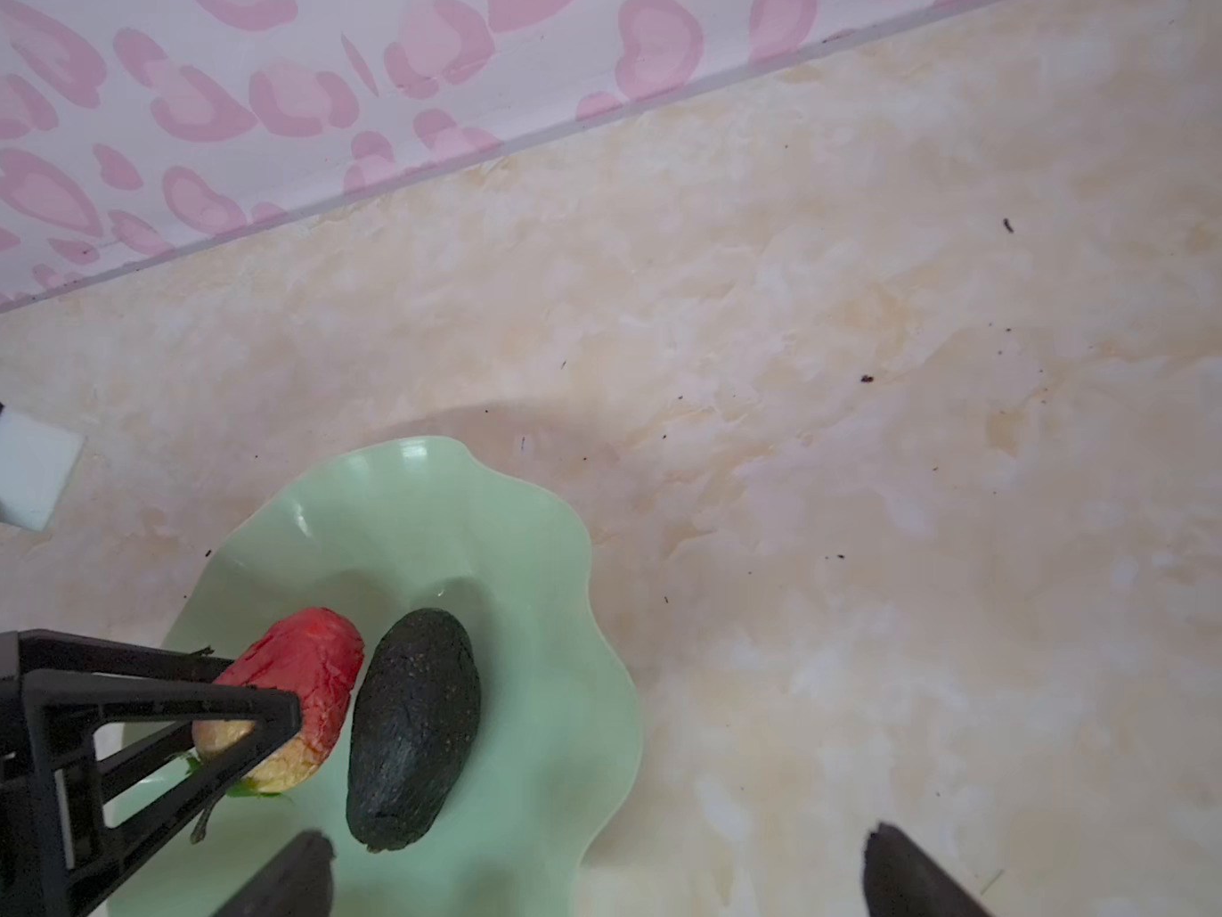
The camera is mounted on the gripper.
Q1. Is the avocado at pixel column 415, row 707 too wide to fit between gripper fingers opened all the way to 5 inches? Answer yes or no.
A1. no

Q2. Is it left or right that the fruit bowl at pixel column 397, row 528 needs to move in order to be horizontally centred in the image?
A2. right

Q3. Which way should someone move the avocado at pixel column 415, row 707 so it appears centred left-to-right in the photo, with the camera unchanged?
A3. right

